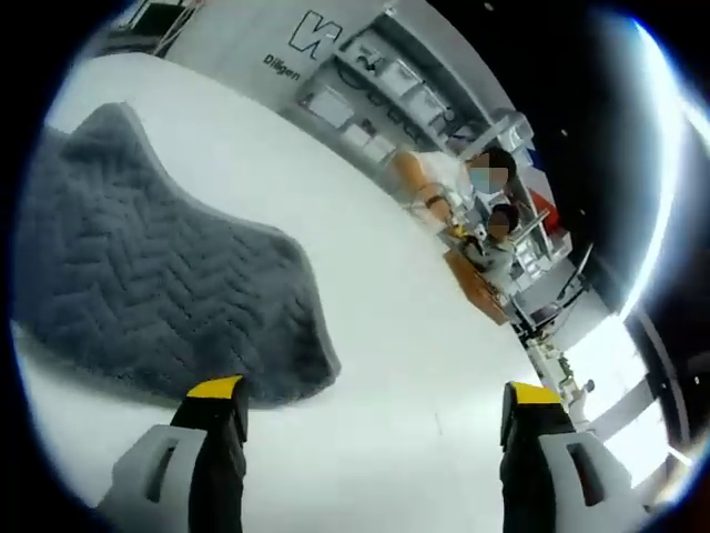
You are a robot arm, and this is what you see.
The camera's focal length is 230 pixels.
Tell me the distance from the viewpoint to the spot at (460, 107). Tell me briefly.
Approximately 75.7 inches.
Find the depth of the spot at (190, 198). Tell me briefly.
Approximately 6.7 inches.
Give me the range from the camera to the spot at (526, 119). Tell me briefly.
The depth is 64.2 inches.
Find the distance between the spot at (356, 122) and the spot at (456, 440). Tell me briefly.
Estimated: 103.2 inches.
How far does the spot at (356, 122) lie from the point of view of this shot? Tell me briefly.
Approximately 82.4 inches.
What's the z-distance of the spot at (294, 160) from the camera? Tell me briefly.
The camera is 17.3 inches from the spot at (294, 160).
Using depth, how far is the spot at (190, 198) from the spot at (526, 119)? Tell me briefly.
Roughly 111.5 inches.
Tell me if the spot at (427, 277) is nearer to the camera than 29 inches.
Yes
